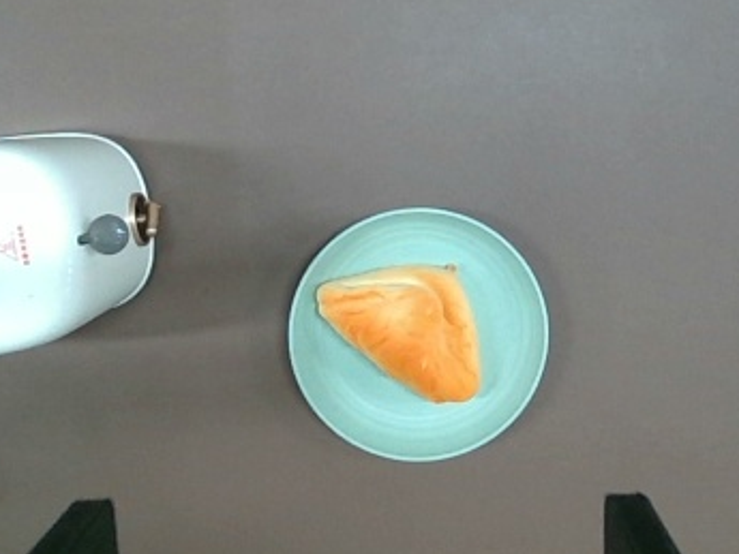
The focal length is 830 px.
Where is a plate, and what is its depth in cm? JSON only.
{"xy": [356, 398], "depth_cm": 65.3}
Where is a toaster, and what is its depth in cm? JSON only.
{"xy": [48, 249], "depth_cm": 48.4}
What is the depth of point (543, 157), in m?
0.645
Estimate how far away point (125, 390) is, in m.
0.657
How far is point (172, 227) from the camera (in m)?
0.644
